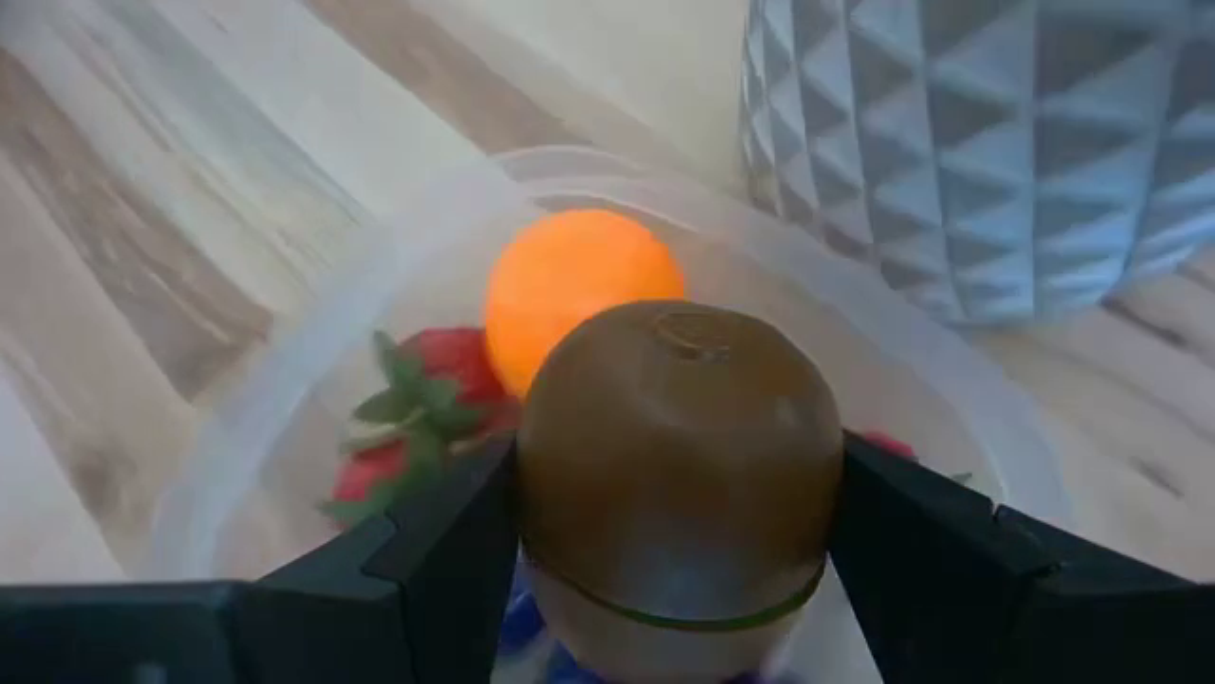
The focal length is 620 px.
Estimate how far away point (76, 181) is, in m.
0.246
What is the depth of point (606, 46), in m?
0.230
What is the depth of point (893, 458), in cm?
9.0
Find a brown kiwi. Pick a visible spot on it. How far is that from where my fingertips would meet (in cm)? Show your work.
Where the fingertips would meet: at (669, 451), depth ≈ 10.9 cm
Brown kiwi: at (680, 436), depth ≈ 8.2 cm
Ahead = object depth − fingertip depth = 8.2 − 10.9 = -2.7 cm
Right of the fingertips ≈ -0.1 cm
Down from the fingertips ≈ -0.7 cm
Total distance = √(ahead² + right² + down²) = √((-2.7)² + (-0.1)² + (-0.7)²) = 2.8 cm
